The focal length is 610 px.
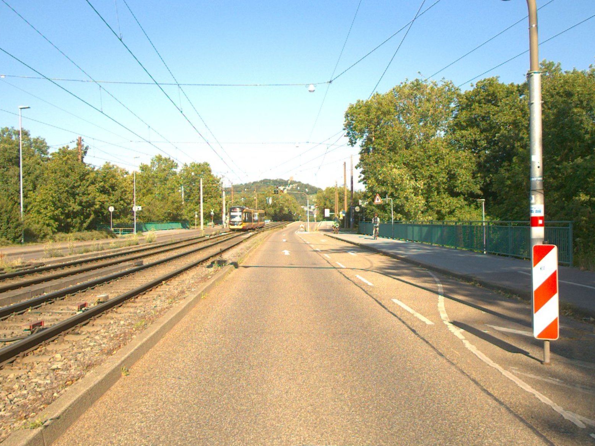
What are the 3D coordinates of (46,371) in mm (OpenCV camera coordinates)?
(-2606, 1466, 6394)

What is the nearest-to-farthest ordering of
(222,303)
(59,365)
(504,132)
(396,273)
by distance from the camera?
(59,365) → (222,303) → (396,273) → (504,132)

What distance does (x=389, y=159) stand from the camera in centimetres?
6871

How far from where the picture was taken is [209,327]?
9002mm

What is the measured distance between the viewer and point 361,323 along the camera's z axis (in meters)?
9.52

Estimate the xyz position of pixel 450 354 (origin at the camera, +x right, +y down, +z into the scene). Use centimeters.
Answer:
(181, 148, 729)

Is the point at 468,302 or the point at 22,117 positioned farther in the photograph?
the point at 22,117

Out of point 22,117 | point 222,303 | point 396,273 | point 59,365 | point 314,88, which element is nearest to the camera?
point 59,365

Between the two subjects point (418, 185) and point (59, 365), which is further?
point (418, 185)

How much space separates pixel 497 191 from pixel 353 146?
5280 centimetres

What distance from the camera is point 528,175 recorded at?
1024 inches

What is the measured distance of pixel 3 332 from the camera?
882 cm

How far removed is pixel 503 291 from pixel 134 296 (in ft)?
27.0

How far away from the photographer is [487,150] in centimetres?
6867

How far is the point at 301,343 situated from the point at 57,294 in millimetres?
6689

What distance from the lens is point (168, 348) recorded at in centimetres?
750

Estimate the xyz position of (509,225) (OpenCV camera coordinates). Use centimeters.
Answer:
(796, 10, 2300)

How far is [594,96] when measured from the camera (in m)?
53.9

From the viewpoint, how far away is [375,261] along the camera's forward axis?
83.1ft

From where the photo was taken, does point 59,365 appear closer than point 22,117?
Yes

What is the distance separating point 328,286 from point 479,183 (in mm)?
56516

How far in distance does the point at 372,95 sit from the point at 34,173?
4210 centimetres

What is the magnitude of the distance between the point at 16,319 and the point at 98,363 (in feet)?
15.2
